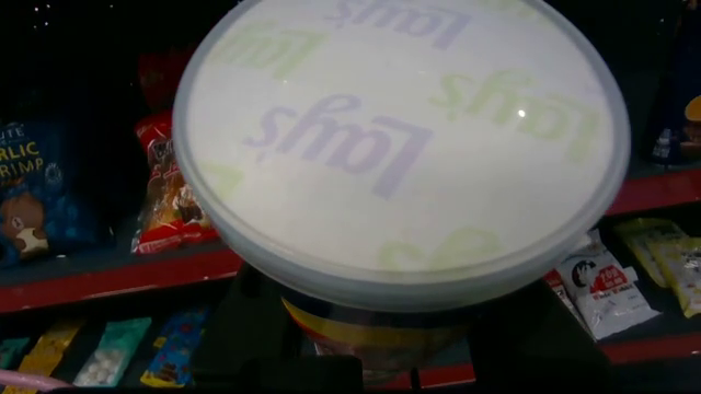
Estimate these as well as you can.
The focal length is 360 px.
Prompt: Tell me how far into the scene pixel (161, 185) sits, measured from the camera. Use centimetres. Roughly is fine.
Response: 55 cm

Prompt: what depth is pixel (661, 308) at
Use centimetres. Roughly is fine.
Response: 73 cm

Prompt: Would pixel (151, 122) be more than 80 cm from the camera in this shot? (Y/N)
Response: N

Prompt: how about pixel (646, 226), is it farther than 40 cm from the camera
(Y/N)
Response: Y

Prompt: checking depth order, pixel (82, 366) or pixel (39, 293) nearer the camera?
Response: pixel (39, 293)

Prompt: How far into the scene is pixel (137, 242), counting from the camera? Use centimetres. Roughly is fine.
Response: 55 cm

